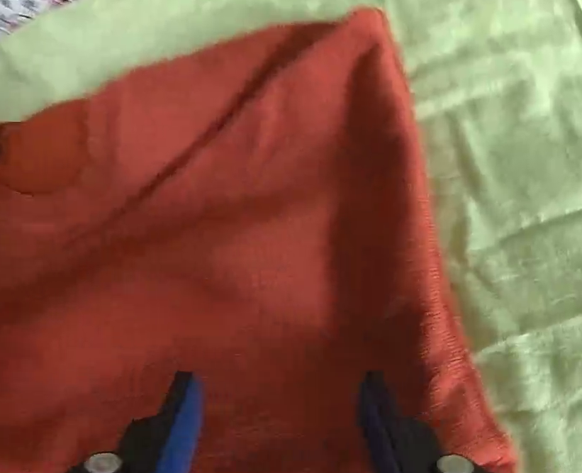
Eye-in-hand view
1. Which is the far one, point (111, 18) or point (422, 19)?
Of point (111, 18) and point (422, 19), the one with the larger depth is point (111, 18).
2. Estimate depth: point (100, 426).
The camera sees point (100, 426) at a depth of 17.7cm.
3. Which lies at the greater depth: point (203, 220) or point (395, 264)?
In this photo, of point (203, 220) and point (395, 264), the more distant one is point (203, 220).
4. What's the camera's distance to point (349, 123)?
In this image, the depth of point (349, 123) is roughly 18.9cm.
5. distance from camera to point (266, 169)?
The depth of point (266, 169) is 20.3cm.
